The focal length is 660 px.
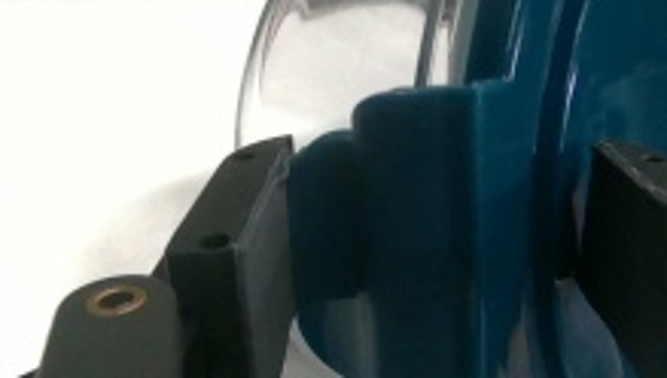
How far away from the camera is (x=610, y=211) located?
0.102 metres

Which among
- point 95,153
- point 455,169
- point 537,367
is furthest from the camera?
point 95,153

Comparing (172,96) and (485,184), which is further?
(172,96)

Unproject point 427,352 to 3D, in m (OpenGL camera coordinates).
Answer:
(0.015, -0.026, -0.105)

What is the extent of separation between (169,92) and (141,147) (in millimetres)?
57

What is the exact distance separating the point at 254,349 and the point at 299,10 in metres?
0.105

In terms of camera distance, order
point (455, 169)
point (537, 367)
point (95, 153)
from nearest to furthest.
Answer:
1. point (455, 169)
2. point (537, 367)
3. point (95, 153)

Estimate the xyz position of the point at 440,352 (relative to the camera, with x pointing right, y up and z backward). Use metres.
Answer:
(0.017, -0.026, -0.104)

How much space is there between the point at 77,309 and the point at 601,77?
0.110m

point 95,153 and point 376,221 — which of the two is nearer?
point 376,221

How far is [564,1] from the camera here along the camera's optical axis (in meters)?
0.112

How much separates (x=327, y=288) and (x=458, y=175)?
34mm

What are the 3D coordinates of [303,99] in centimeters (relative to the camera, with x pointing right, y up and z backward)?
(-0.7, 2.1, -15.9)

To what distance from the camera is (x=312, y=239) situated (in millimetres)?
114

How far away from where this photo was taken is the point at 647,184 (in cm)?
9.1

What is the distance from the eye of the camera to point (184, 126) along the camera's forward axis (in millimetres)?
455

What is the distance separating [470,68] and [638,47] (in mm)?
76

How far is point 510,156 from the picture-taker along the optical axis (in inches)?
3.94

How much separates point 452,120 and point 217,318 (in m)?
0.042

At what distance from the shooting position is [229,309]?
8.2 cm

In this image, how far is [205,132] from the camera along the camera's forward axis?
0.462 metres

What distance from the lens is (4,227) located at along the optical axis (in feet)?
1.141

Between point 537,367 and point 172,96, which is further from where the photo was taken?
point 172,96
